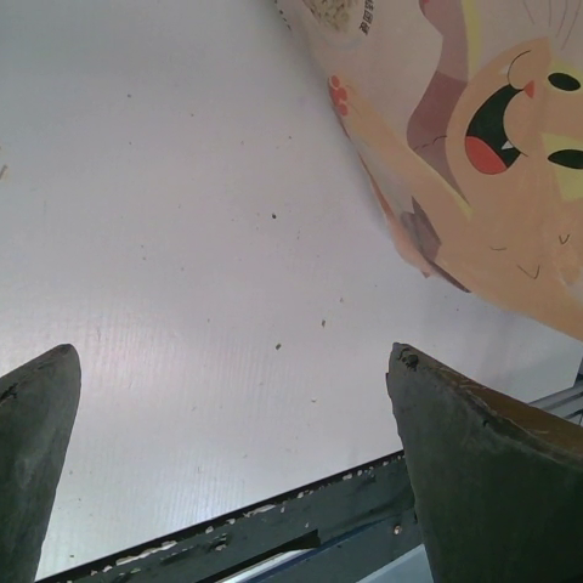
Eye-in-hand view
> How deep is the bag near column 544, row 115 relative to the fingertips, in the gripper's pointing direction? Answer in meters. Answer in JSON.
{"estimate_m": 0.071}
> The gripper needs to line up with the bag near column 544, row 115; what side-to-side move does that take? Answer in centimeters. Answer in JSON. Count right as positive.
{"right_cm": 10.2}
